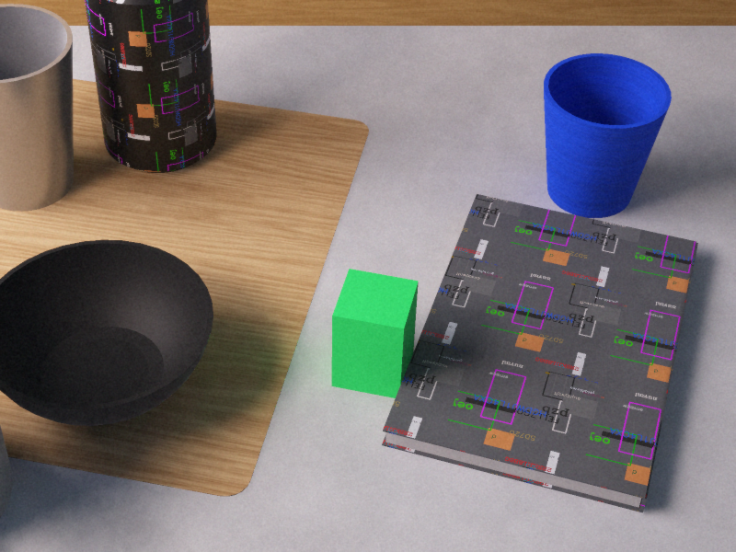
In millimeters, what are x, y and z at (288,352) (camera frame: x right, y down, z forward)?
(-45, 43, 756)

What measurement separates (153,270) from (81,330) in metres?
0.05

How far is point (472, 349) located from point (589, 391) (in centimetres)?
6.8

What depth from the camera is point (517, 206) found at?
83.4 centimetres

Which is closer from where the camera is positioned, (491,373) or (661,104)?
(491,373)

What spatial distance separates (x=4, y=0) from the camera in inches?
53.16

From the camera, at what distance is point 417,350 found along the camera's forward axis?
2.439ft

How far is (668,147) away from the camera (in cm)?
90.1

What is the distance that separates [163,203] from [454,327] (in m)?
0.21

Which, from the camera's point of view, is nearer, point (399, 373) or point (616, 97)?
point (399, 373)

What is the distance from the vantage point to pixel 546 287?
782 mm

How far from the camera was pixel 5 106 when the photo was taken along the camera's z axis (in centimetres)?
77.0

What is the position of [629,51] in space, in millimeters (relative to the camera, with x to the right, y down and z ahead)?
(191, -163, 982)

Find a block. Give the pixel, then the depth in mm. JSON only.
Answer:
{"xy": [373, 332], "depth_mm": 703}

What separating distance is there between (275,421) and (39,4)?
30.63 inches

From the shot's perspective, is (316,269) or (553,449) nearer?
(553,449)

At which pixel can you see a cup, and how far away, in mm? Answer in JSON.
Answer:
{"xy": [597, 152], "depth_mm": 801}

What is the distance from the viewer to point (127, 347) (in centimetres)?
75.0

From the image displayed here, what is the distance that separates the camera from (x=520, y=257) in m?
0.80
